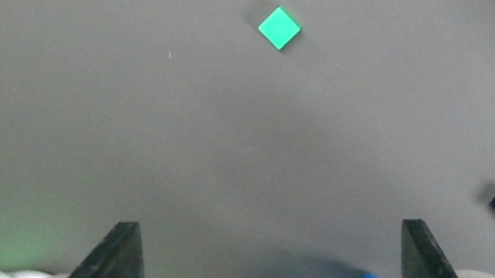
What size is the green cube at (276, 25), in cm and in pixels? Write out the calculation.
Actual size: about 3.7 cm
Endpoints: (268, 16), (290, 39)
Size in the image = sqrt((290 - 268)^2 + (39 - 16)^2) = 32 px
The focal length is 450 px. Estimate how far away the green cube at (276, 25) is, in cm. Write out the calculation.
Depth = focal length * actual size / size in the image = 450 * 3.7 / 32 = 52.0 cm
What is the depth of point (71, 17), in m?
0.56
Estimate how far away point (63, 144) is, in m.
0.60
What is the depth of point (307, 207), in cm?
61.0
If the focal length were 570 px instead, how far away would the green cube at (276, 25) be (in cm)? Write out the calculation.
Depth = focal length * actual size / size in the image = 570 * 3.7 / 32 = 65.9 cm
